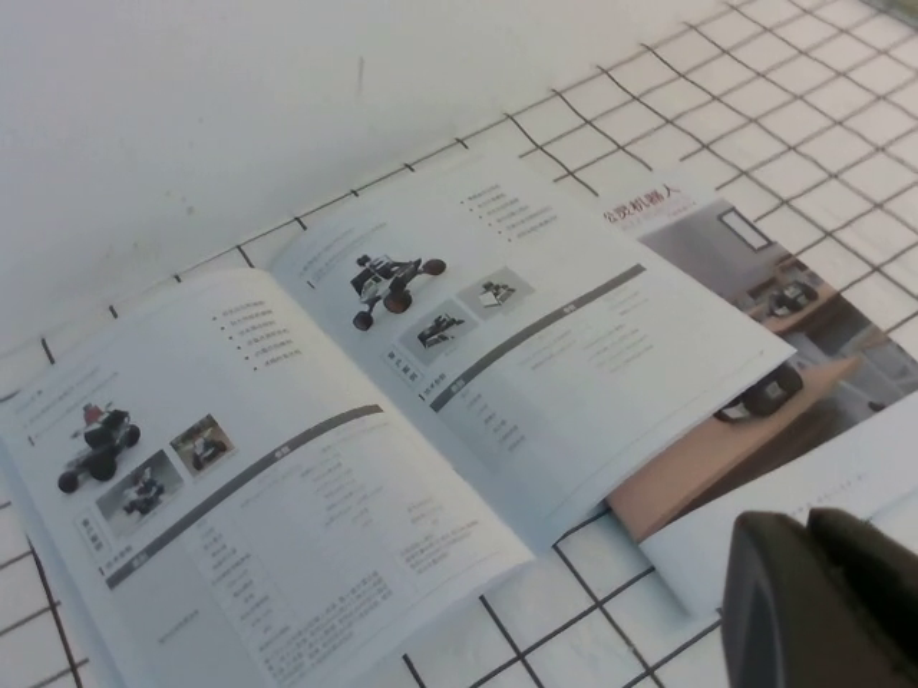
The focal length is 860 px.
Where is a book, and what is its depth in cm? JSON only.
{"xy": [301, 455], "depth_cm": 49.0}
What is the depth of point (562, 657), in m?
0.443
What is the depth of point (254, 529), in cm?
46.8
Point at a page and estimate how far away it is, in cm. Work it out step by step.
Position in the image: (244, 522)
Edge pixels: (70, 610), (384, 398)
Size in pixels = √((384 - 70)² + (610 - 398)²) = 379 px
True size ≈ 20.7 cm
Depth = focal length × true size / size in pixels = 860 × 20.7 / 379 = 47.0 cm
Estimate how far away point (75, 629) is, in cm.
46.7
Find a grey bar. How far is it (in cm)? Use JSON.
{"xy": [342, 419], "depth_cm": 50.6}
